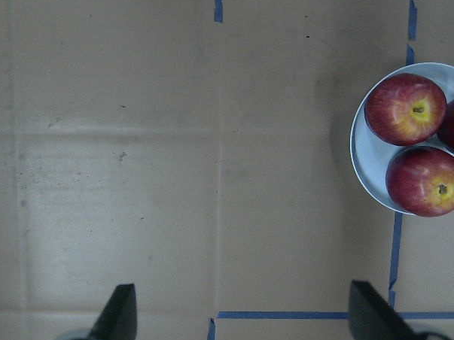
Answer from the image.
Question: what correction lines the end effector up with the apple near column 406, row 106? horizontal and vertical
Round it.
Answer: 18cm to the right; 10cm up

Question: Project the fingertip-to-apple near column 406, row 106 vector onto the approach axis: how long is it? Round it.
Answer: About 21cm

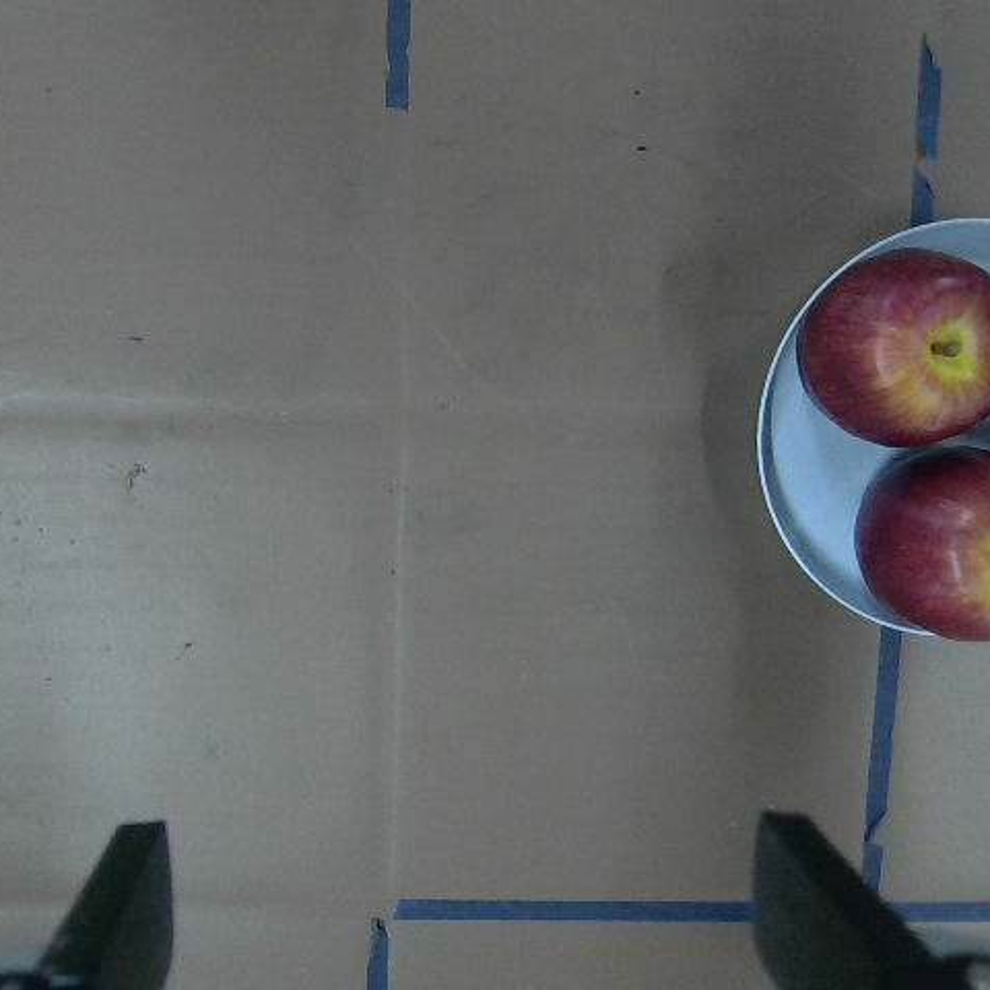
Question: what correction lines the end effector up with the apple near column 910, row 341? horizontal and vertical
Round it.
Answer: 18cm to the right; 9cm up

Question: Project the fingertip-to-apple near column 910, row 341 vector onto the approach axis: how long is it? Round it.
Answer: About 21cm

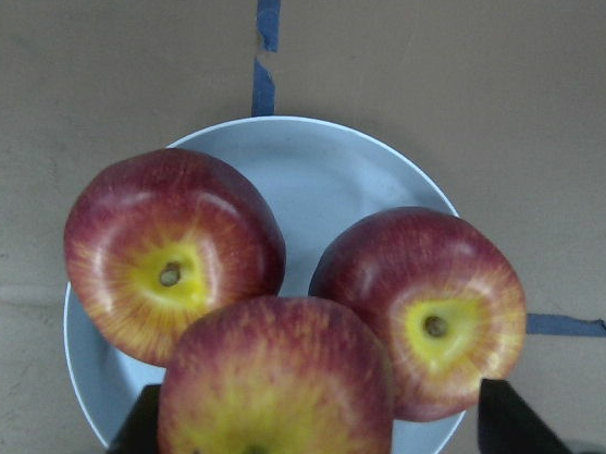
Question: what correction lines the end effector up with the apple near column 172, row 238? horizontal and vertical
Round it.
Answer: 5cm to the left; 5cm up

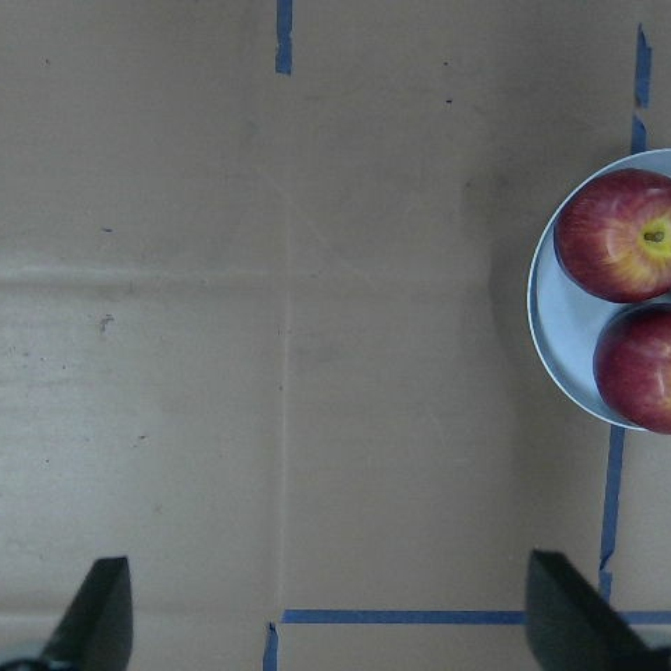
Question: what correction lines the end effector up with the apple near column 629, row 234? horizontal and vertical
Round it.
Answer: 18cm to the right; 9cm up

